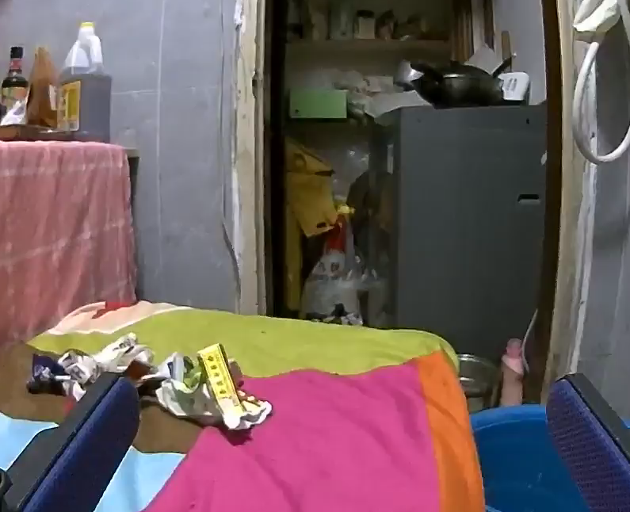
By my estimate, the surface at (292, 51) is 2.05 m from the camera.
In this image, the depth of the surface at (158, 109) is roughly 0.92 m.
The distance separating the surface at (516, 281) and the surface at (158, 109) is roughly 1.05 m.
Of the surface at (418, 243) and the surface at (209, 62), the one sitting further away is the surface at (418, 243).
Behind the surface at (516, 281), at a greater camera distance, sits the surface at (352, 13), by 0.71 m.
